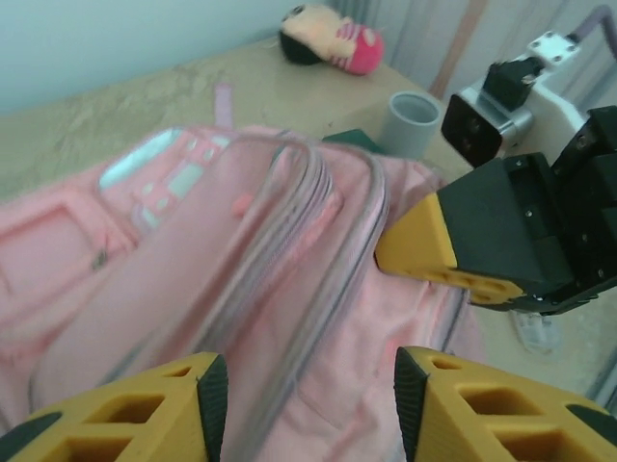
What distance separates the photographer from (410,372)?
0.081 metres

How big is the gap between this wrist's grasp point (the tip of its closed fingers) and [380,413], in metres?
0.085

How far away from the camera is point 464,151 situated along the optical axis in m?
0.233

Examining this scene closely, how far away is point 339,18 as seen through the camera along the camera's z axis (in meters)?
0.635

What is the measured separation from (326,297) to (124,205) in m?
0.276

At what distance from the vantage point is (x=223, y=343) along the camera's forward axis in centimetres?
16.6

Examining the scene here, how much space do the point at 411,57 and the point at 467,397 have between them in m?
0.783

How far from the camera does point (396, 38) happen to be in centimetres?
74.3

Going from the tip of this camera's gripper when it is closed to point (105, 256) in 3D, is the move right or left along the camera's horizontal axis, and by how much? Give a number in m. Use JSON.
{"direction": "left", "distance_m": 0.175}

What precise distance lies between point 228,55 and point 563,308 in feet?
2.103

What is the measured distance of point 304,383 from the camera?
15.9 cm

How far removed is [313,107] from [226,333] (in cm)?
49.6

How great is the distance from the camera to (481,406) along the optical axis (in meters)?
0.074

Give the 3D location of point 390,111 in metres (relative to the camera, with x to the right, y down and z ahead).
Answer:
(0.114, -0.156, 0.497)

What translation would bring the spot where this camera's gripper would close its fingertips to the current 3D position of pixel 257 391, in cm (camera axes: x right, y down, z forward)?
(-2.0, 3.3, 6.1)

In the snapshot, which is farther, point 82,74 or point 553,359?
point 82,74

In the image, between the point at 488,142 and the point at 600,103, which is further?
the point at 600,103

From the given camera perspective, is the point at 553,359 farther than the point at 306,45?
No

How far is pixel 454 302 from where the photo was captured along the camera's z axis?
0.594ft

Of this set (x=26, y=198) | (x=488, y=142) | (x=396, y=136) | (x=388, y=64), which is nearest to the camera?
(x=488, y=142)

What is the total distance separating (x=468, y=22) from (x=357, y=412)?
0.685 m

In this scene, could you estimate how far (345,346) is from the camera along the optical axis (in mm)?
164

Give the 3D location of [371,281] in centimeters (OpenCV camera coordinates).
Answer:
(3.2, 2.5, 17.9)

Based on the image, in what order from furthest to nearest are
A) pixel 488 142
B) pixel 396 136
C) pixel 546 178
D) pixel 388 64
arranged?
1. pixel 388 64
2. pixel 396 136
3. pixel 488 142
4. pixel 546 178

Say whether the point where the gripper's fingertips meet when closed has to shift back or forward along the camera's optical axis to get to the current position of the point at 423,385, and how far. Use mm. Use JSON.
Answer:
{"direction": "back", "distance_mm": 21}

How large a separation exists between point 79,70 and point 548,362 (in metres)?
0.744

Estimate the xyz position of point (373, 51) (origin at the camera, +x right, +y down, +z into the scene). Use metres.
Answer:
(0.115, -0.296, 0.623)
